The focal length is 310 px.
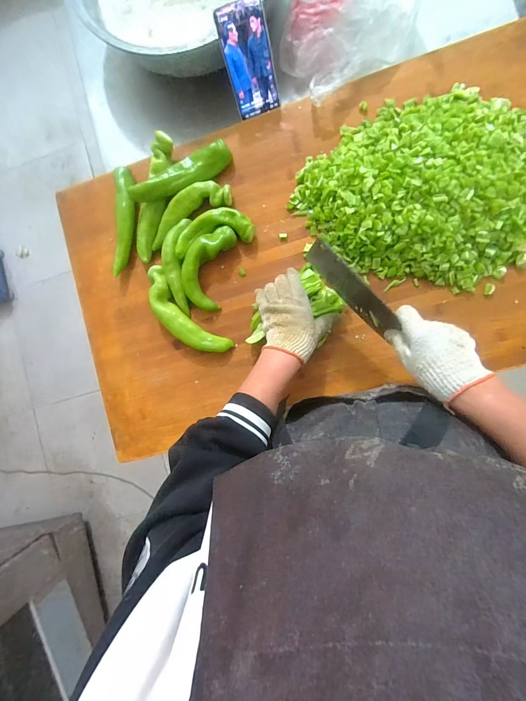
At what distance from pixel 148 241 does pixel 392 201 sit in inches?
16.59

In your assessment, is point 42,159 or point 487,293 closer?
point 487,293

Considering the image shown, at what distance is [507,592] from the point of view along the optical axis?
6.08 inches

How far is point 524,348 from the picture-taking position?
1.657 ft

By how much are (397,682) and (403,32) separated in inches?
31.57

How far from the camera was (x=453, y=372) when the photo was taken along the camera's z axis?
1.178 ft

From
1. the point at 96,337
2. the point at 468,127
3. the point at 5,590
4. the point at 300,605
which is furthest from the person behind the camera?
the point at 5,590

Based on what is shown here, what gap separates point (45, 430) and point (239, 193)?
1577 millimetres

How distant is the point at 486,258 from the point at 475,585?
50.6 centimetres

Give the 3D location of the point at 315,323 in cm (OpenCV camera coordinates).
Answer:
(8.2, -4.3, 48.5)

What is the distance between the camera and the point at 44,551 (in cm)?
118.2

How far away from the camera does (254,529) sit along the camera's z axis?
0.713 ft

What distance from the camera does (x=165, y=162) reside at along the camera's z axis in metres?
0.56

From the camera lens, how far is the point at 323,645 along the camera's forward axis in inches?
6.08

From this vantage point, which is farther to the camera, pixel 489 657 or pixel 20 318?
pixel 20 318

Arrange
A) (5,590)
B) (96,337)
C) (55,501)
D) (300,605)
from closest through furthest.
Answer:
(300,605) → (96,337) → (5,590) → (55,501)

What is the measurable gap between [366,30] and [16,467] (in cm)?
205.3

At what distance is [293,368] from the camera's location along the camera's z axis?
43.4 centimetres

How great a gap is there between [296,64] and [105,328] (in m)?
0.59

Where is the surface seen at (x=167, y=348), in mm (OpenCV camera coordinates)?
(-179, -3, 585)

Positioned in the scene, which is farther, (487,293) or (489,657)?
(487,293)

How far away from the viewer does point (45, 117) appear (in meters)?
1.54

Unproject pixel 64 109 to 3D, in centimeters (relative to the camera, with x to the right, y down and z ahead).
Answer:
(-97.4, -118.0, 152.3)
